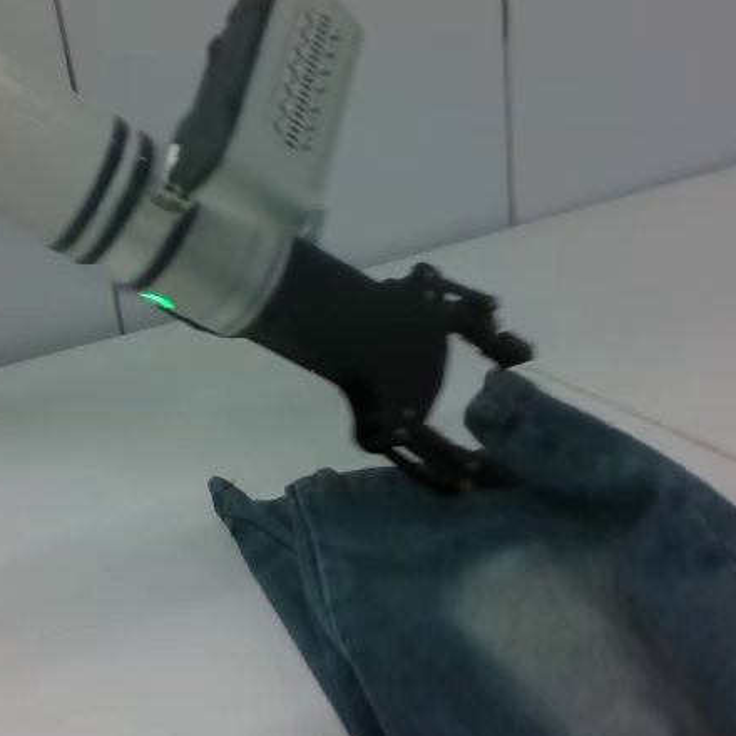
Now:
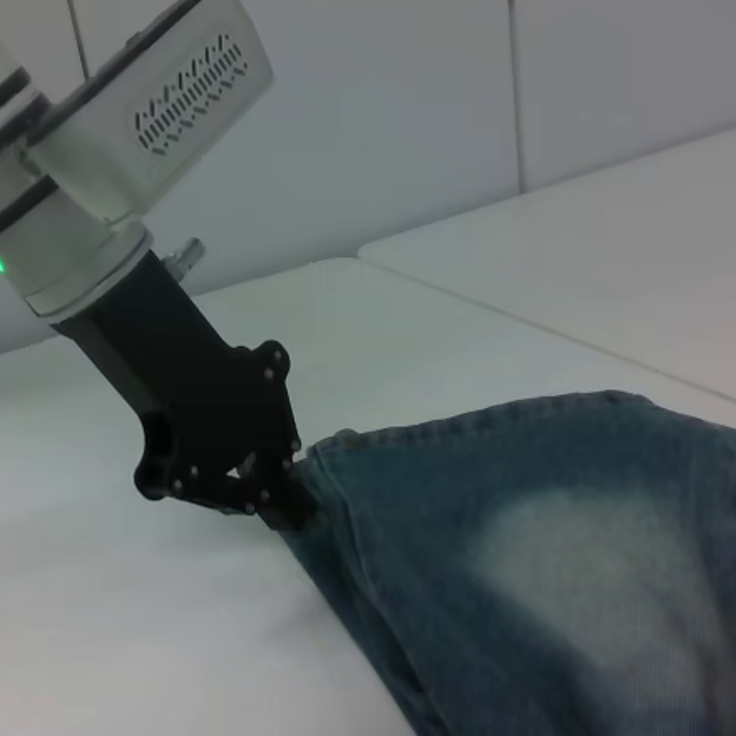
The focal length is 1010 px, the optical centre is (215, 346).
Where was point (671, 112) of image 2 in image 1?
[663, 149]
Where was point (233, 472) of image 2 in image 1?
moved
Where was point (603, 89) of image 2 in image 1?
[595, 124]
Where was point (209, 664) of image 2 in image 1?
[175, 715]
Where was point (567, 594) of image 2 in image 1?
[545, 654]
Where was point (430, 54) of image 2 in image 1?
[424, 83]
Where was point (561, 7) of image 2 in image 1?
[556, 41]
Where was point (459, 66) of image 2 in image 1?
[452, 96]
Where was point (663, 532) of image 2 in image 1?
[644, 591]
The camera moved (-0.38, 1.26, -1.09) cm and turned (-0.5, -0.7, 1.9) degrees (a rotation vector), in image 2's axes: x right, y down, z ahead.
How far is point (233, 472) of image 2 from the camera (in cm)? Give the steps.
In image 1: it moved, so can't triangulate
Estimated depth ≈ 44.8 cm
